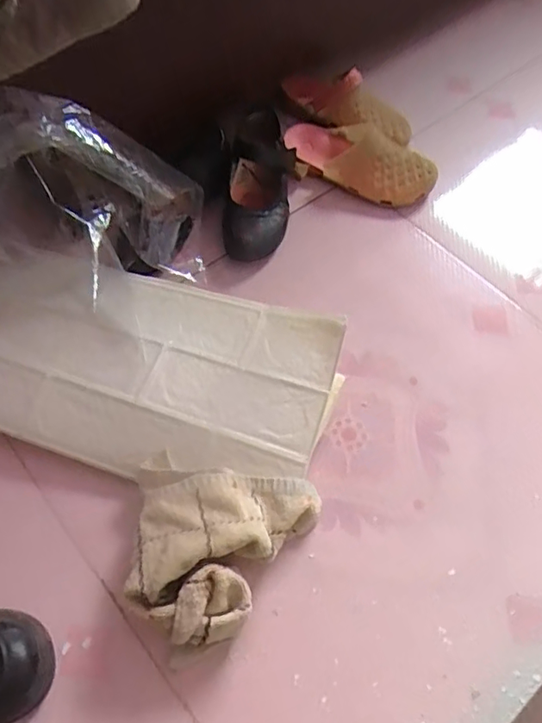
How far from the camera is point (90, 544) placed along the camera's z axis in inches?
23.17

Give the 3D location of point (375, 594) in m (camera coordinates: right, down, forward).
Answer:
(0.105, 0.234, 0.570)

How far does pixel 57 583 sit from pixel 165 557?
0.149 metres

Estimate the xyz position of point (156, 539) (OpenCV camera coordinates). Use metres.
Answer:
(-0.106, 0.165, 0.523)

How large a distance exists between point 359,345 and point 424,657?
351 millimetres

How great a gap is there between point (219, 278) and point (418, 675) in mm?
503

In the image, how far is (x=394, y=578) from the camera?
57.9 cm

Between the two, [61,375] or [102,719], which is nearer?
[102,719]

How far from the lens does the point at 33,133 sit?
0.542m

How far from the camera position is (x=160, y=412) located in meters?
0.611

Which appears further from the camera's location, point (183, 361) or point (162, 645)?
point (183, 361)

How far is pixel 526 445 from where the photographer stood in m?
0.652

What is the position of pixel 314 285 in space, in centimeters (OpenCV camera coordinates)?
(5.8, -10.2, 76.0)

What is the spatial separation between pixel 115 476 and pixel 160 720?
0.761ft

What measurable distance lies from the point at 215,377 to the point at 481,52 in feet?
2.526

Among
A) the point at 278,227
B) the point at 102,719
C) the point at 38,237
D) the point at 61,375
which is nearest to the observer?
the point at 102,719

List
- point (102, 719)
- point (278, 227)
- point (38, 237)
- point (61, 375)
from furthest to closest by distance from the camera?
1. point (278, 227)
2. point (38, 237)
3. point (61, 375)
4. point (102, 719)

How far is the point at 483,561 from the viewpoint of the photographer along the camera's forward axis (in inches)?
23.17

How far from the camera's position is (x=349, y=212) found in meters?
0.825

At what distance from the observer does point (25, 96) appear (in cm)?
52.8

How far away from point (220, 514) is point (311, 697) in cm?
18.7

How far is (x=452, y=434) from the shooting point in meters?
0.653

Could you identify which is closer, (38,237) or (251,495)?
(251,495)
